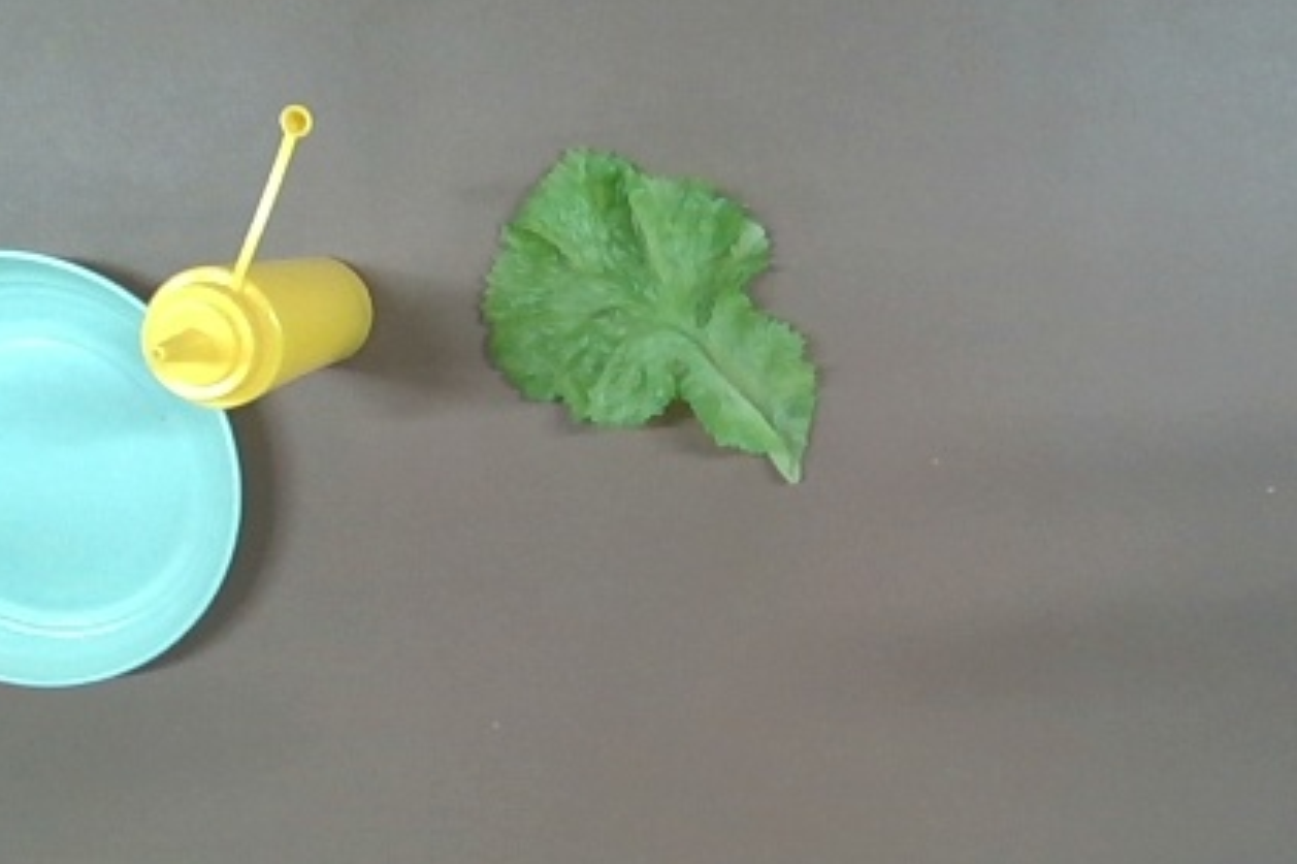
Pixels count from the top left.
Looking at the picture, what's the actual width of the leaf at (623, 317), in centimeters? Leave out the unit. 14.1
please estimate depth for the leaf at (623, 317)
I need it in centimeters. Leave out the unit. 53.0
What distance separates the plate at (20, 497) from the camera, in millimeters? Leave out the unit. 555
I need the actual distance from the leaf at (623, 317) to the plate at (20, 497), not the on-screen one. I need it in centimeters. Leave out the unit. 29.4
